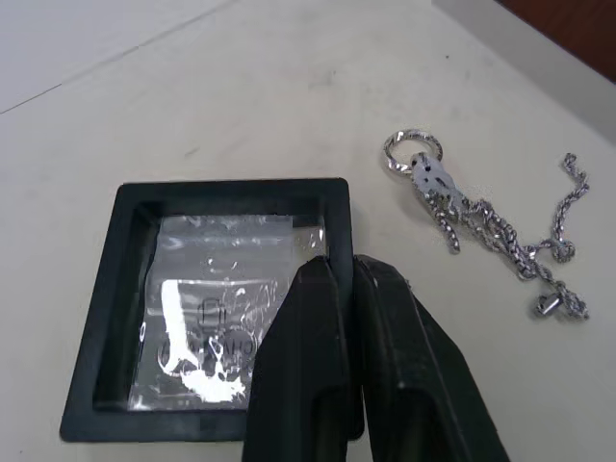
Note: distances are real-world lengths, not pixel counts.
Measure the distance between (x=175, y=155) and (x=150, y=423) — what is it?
0.322ft

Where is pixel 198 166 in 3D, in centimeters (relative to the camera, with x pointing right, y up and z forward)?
(-4.2, 2.5, 14.5)

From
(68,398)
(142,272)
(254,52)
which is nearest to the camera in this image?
(68,398)

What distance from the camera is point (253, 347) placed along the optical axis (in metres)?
0.096

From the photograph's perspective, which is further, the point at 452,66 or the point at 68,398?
the point at 452,66

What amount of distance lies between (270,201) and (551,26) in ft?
0.446

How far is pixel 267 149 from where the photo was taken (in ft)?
0.474

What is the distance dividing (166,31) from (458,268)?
17.5 cm

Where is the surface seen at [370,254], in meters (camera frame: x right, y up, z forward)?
(0.020, -0.008, 0.121)

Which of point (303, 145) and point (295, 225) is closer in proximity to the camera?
point (295, 225)

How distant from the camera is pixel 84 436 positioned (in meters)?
0.085

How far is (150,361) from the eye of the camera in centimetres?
9.8

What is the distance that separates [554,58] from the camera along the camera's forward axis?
0.148 metres

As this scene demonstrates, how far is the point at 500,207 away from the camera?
0.404ft

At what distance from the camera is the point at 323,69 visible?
0.524 ft

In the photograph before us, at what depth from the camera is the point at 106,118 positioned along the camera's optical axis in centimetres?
16.4

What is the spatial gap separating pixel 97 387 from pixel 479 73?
16.6cm

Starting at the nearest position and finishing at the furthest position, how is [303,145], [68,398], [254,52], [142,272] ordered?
1. [68,398]
2. [142,272]
3. [303,145]
4. [254,52]

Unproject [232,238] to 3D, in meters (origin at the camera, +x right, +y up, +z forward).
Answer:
(-0.022, -0.002, 0.112)

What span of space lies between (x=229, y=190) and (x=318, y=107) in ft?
0.200

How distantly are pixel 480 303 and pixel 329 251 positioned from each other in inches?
1.95

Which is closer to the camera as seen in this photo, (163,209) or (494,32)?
(163,209)

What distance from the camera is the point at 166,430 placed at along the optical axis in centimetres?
8.5
